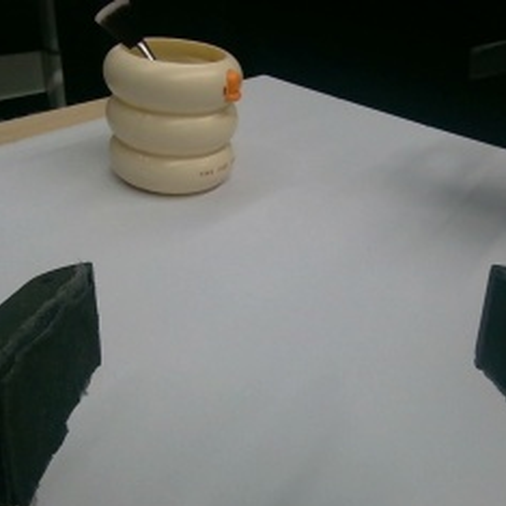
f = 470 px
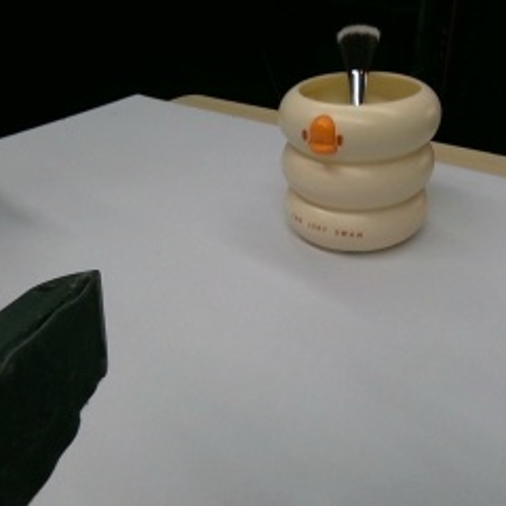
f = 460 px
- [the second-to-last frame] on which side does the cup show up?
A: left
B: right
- A
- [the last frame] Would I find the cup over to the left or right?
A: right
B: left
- A
